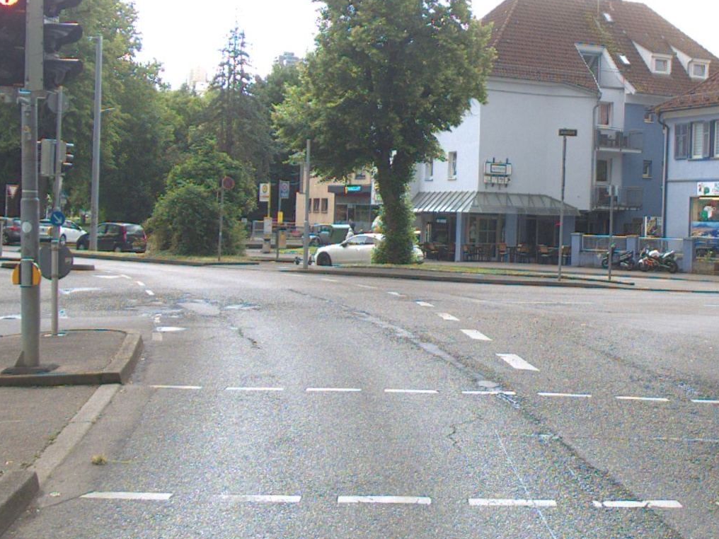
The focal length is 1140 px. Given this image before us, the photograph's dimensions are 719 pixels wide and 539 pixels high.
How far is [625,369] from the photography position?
12332 millimetres

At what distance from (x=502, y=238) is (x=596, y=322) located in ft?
138

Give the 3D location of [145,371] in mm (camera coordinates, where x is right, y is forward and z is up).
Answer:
(-2103, 11627, -956)

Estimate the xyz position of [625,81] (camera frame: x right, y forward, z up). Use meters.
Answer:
(14.07, 59.24, 9.46)

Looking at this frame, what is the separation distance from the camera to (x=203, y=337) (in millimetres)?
15157

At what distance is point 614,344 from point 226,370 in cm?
586

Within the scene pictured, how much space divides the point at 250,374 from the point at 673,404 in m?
4.15

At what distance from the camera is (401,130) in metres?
38.4

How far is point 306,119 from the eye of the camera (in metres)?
39.5

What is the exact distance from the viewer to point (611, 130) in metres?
59.2

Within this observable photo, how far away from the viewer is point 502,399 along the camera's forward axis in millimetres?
9847

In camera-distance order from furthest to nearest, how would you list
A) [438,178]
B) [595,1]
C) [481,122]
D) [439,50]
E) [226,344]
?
[595,1], [438,178], [481,122], [439,50], [226,344]

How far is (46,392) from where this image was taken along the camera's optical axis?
33.2 feet

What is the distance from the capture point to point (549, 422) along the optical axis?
28.7 feet

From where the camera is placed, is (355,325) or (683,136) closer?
(355,325)

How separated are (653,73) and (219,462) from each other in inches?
2246

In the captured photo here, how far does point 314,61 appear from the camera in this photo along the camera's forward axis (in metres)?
35.5

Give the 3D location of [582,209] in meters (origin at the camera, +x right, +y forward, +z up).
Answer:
(11.37, 57.59, 2.93)

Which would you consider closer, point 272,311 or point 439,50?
point 272,311

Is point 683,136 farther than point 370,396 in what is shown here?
Yes

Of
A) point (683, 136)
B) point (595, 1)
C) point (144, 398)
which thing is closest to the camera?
point (144, 398)

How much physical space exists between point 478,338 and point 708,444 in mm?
7399

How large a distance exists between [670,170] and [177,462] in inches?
1940
